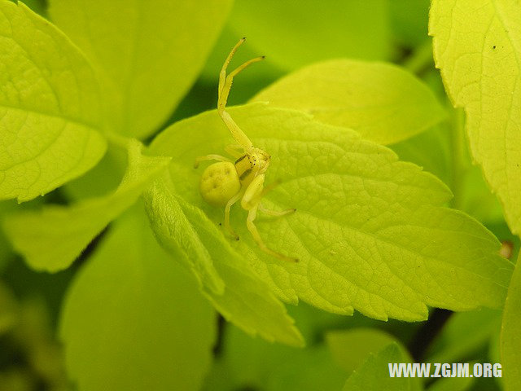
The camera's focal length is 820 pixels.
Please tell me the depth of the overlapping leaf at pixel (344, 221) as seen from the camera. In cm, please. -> 8.2 cm
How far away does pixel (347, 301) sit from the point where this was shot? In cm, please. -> 8.1 cm
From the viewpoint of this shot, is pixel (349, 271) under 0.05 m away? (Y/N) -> N
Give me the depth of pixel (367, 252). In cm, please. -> 8.1 cm
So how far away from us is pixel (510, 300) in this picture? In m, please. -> 0.079 m
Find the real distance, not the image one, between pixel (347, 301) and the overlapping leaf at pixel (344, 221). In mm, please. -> 8 mm
